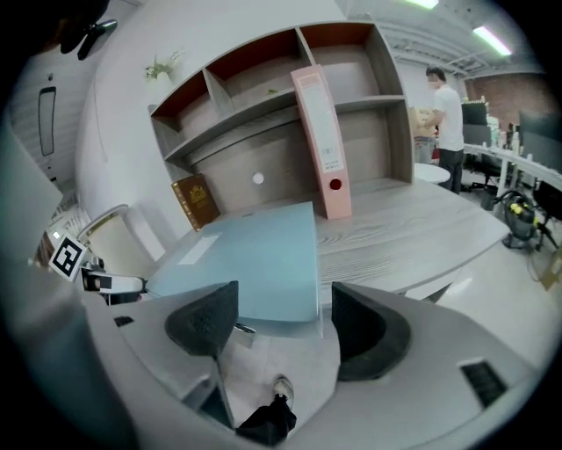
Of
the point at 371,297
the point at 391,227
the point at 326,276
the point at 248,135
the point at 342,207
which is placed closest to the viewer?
the point at 371,297

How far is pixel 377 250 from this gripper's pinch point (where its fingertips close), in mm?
166

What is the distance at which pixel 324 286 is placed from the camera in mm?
159

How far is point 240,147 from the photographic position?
1.547 ft

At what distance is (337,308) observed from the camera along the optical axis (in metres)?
0.073

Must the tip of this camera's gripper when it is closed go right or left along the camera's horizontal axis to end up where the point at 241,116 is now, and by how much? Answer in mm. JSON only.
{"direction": "left", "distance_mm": 128}

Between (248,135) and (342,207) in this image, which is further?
(248,135)

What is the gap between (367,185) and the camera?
1.352 feet

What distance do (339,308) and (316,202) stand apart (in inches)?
14.19

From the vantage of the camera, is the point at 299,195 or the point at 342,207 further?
the point at 299,195

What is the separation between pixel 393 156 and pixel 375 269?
469mm

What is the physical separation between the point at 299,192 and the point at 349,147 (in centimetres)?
25.6

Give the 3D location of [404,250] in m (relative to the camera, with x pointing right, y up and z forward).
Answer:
(0.183, -0.048, 0.160)

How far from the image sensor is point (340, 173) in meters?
0.246

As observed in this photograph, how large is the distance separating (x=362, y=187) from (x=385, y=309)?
0.457m

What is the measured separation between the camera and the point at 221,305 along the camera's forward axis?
67mm

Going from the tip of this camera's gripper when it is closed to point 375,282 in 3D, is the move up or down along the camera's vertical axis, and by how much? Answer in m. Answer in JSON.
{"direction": "down", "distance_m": 0.026}

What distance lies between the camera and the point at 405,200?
0.884ft

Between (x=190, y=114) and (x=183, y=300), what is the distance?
2.338 ft

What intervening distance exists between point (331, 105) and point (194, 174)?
622 mm

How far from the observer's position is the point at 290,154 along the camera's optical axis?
1.538ft

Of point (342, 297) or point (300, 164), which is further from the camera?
point (300, 164)

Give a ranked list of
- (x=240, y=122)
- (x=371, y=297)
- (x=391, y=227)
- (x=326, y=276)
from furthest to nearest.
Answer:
(x=240, y=122)
(x=391, y=227)
(x=326, y=276)
(x=371, y=297)

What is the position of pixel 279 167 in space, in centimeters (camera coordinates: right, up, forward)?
(-2.2, 20.6, 49.8)

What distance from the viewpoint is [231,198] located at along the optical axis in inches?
23.00

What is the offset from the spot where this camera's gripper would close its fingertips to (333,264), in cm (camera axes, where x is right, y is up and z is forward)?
(7.8, -1.4, 7.9)

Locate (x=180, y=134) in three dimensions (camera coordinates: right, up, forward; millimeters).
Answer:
(-483, 396, 451)
